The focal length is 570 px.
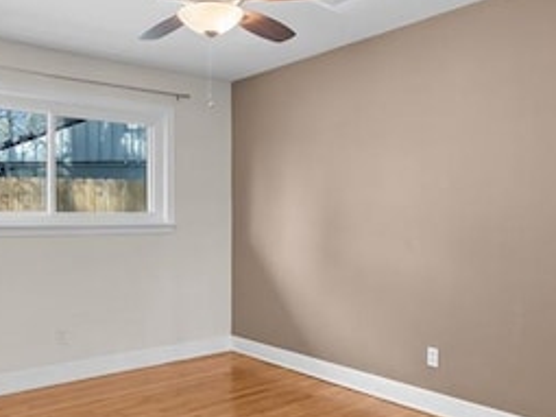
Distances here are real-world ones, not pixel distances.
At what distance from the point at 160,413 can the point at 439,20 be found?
2910 millimetres

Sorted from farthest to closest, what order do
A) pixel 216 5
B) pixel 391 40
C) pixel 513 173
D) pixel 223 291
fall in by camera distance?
pixel 223 291, pixel 391 40, pixel 513 173, pixel 216 5

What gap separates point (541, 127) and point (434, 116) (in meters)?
0.66

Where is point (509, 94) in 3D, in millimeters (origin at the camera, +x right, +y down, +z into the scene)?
(1248, -616, 3189)

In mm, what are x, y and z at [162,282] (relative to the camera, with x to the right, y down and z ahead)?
(-950, 603, 4557)

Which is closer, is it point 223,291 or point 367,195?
point 367,195

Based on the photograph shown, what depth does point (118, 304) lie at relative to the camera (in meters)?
4.29

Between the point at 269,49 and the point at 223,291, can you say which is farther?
the point at 223,291

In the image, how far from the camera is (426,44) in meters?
3.59

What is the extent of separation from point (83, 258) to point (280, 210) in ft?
5.12

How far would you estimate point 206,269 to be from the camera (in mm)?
4851

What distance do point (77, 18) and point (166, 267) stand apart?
2.05 meters

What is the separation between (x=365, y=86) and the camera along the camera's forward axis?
3.96m

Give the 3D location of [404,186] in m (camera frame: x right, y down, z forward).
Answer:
(0.80, -0.14, 3.72)

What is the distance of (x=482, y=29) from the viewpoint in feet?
10.9

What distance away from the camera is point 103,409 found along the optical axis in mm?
3429

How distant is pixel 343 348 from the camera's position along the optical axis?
4.06 m

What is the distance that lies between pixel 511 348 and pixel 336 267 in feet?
4.36

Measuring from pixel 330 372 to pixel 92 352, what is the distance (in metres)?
1.75

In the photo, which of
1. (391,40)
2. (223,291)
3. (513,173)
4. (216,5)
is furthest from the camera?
(223,291)

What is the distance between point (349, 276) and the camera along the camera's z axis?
13.2 ft

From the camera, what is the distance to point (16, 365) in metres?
3.74

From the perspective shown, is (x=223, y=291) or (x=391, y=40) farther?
(x=223, y=291)
